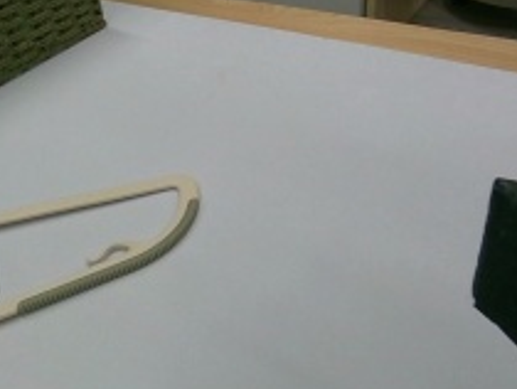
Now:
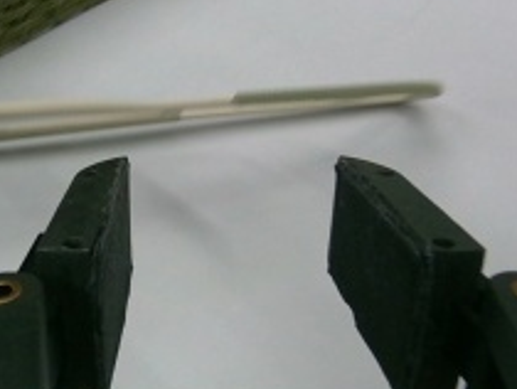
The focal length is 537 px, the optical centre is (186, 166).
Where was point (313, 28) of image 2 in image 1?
[125, 117]
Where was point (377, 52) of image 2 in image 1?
[173, 131]
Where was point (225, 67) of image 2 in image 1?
[46, 158]
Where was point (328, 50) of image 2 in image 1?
[134, 134]
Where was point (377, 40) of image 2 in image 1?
[175, 121]
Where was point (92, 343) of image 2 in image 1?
on the gripper
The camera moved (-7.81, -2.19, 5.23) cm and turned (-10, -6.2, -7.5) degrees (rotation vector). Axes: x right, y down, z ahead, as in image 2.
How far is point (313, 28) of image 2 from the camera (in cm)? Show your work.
Match in image 1: (125, 117)
Lens distortion: small
Corrected for the turn = (125, 117) rotated by (10, 6.2, 7.5) degrees = (196, 17)
Shift in x = 196 - 313 = -117 px
Pixels from centre = 196 - 186 = 10 px
Depth = (focal length * move right - pixels from centre * move ahead) / shift = (537 * (-7.81) - 10 * 5.23) / (-117) = (-4193.97 - 52.3) / (-117) = -4246.27 / (-117) = 36.3 cm
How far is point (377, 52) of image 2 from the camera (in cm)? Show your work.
Match in image 1: (173, 131)
Lens distortion: small
Corrected for the turn = (173, 131) rotated by (10, 6.2, 7.5) degrees = (243, 37)
Shift in x = 243 - 377 = -134 px
Pixels from centre = 243 - 186 = 57 px
Depth = (focal length * move right - pixels from centre * move ahead) / shift = (537 * (-7.81) - 57 * 5.23) / (-134) = (-4193.97 - 298.11) / (-134) = -4492.08 / (-134) = 33.5 cm
